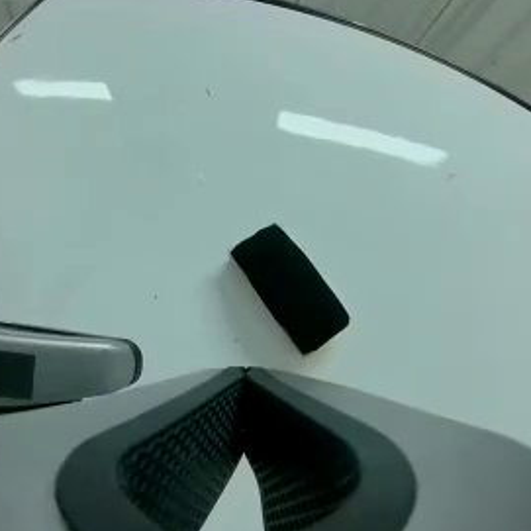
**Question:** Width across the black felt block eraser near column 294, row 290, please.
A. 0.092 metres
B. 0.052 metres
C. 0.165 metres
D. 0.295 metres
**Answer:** B

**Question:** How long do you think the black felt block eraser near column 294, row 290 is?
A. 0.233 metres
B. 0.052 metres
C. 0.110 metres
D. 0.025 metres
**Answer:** C

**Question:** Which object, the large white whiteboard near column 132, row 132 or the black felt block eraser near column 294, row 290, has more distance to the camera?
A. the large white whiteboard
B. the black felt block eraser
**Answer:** A

